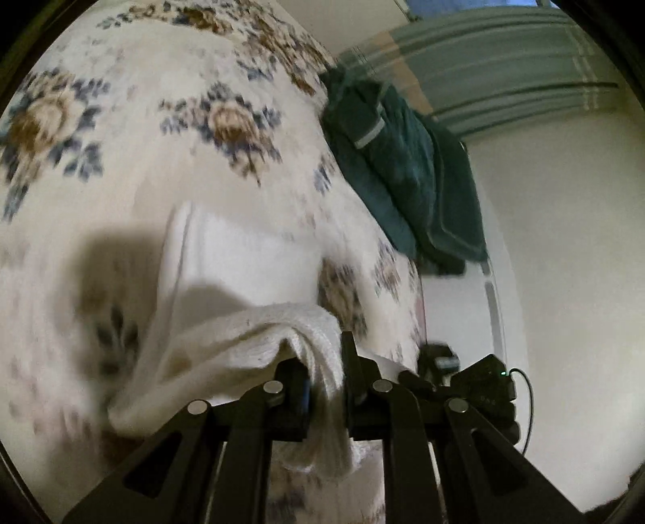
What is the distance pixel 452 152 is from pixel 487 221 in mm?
439

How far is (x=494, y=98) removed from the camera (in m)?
0.909

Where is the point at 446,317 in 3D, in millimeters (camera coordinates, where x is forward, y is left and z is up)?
(1004, -546, -199)

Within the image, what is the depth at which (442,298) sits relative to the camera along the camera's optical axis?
104.1 centimetres

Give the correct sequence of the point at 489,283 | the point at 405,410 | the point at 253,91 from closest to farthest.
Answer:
the point at 405,410 < the point at 253,91 < the point at 489,283

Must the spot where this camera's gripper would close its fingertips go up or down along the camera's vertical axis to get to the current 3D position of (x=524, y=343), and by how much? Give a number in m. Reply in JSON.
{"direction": "down", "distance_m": 0.266}

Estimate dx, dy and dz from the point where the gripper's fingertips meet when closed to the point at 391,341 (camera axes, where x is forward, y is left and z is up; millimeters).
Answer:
(526, -187, -155)

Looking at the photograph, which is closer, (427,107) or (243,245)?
(243,245)

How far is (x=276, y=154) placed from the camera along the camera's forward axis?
0.408 meters

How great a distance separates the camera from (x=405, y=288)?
84.1 centimetres

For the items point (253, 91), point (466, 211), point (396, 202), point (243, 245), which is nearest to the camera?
point (243, 245)

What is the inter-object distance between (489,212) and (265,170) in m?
1.188

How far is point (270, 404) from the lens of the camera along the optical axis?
0.071 meters

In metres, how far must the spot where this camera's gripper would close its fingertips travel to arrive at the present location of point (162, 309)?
0.156

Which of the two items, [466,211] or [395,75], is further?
[395,75]

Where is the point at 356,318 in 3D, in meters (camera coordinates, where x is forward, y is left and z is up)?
(0.525, -0.067, -0.096)

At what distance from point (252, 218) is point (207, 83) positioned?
25.9cm

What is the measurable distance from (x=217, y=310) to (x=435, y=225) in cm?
73.5

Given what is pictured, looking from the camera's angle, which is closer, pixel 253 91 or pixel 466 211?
pixel 253 91

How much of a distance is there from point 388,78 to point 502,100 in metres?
0.710

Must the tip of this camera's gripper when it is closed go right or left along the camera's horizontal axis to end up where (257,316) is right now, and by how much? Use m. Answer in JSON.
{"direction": "left", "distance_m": 0.033}

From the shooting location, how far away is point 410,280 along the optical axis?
0.903 m

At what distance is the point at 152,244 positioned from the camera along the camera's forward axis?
0.208m

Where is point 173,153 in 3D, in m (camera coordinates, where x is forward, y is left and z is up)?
(0.237, 0.187, 0.148)

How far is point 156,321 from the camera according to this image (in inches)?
7.18

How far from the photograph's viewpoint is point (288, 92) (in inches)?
18.23

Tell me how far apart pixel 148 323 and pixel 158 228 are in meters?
0.099
